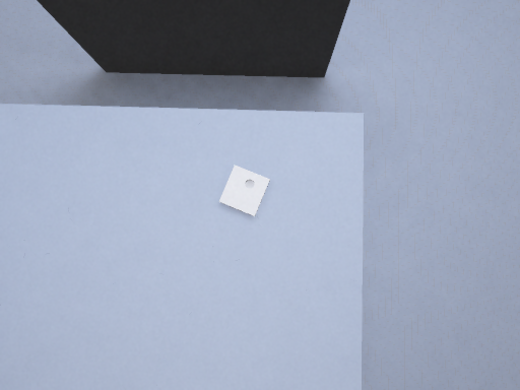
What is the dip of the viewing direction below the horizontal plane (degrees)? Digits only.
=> 84
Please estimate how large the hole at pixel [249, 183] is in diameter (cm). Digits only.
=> 1.7
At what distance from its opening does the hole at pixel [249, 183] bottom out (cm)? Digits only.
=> 0.9
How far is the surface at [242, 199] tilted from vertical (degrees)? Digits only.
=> 90
